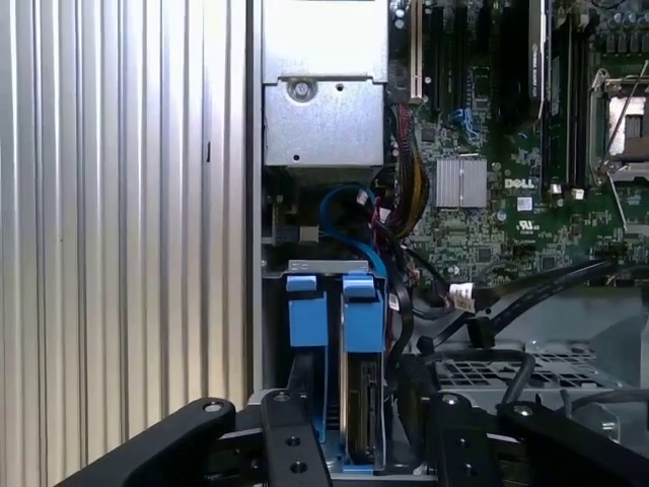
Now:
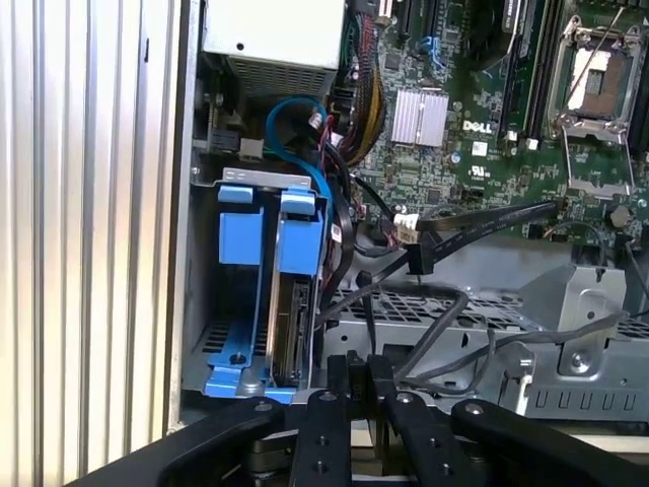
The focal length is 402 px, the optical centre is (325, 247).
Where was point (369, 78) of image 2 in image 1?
[410, 160]
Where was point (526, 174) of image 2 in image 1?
[577, 222]
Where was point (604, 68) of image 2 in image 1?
[642, 112]
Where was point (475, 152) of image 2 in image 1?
[520, 208]
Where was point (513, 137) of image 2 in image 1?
[557, 190]
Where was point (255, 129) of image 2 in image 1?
[306, 211]
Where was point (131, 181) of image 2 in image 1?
[200, 268]
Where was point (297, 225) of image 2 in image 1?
[360, 307]
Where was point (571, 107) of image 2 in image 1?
[613, 153]
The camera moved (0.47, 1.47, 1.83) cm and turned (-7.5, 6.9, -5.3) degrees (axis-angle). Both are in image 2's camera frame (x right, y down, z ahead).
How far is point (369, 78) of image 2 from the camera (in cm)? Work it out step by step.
In image 1: (410, 160)
Lens distortion: small
Without the rotation = (410, 160) rotated by (7.5, -6.9, 5.3) degrees = (373, 112)
Parallax in y = 112 - 78 = 34 px
Pixels from centre = 112 - 247 = -135 px
Depth = (focal length * move down - pixels from centre * move ahead) / parallax = (402 * 1.47 - (-135) * 1.83) / 34 = (590.94 - (-247.05)) / 34 = 837.99 / 34 = 24.6 cm
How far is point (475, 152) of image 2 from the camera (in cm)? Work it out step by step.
In image 1: (520, 208)
Lens distortion: small
Without the rotation = (520, 208) rotated by (7.5, -6.9, 5.3) degrees = (471, 173)
Parallax in y = 173 - 152 = 21 px
Pixels from centre = 173 - 247 = -74 px
Depth = (focal length * move down - pixels from centre * move ahead) / parallax = (402 * 1.47 - (-74) * 1.83) / 21 = (590.94 - (-135.42)) / 21 = 726.36 / 21 = 34.6 cm
